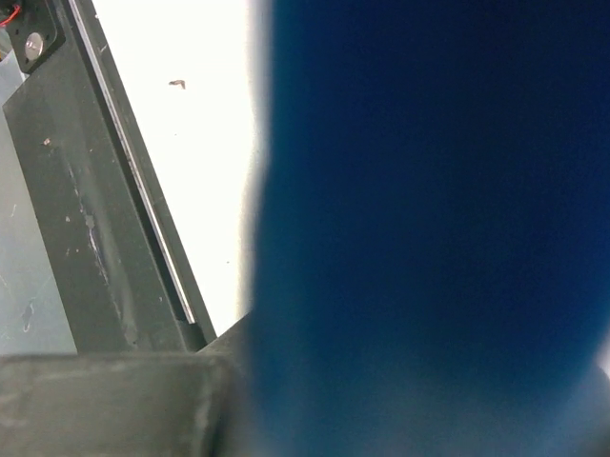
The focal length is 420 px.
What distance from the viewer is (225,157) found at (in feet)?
1.108

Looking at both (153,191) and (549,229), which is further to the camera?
(153,191)

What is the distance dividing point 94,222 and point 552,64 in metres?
0.396

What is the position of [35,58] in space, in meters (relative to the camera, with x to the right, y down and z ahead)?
(-0.289, -0.183, 0.440)

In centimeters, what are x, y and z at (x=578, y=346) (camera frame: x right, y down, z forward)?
(15.7, 6.8, 23.5)

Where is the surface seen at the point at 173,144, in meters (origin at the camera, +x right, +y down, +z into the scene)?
(-0.115, -0.074, 0.362)

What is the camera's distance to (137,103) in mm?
382

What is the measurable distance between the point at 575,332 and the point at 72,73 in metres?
0.486

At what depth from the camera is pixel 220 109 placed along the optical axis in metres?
0.340

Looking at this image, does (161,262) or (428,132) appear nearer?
(428,132)

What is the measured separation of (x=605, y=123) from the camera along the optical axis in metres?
0.231

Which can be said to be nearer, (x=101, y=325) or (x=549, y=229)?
(x=549, y=229)

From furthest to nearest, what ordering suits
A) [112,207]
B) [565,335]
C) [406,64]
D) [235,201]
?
[112,207], [235,201], [406,64], [565,335]

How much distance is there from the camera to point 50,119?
1.422 ft

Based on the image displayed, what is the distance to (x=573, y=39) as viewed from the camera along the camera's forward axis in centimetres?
23.2

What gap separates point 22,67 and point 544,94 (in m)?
0.508

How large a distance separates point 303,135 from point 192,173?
4.16 inches

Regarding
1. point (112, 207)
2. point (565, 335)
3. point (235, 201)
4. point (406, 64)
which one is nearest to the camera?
point (565, 335)

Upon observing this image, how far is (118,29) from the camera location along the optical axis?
15.53 inches

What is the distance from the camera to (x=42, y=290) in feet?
1.433

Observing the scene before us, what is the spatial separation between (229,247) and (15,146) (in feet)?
1.023

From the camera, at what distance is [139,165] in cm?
38.0

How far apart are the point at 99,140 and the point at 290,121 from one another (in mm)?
206
